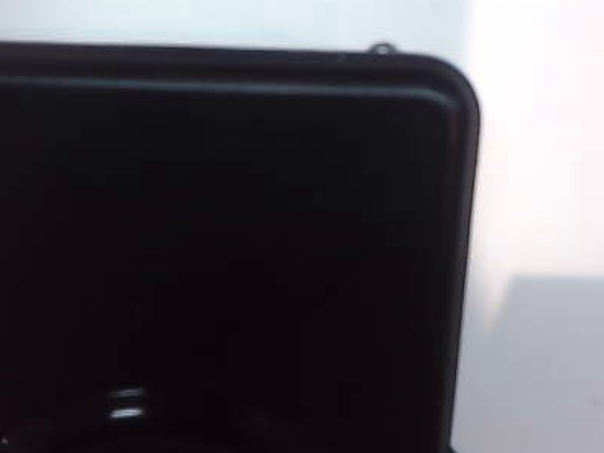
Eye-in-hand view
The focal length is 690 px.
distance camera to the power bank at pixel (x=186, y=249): 83 mm
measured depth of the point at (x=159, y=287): 84 mm
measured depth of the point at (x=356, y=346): 87 mm
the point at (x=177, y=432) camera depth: 86 mm
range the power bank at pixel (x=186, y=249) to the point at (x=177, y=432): 22 mm
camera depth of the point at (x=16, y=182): 80 mm
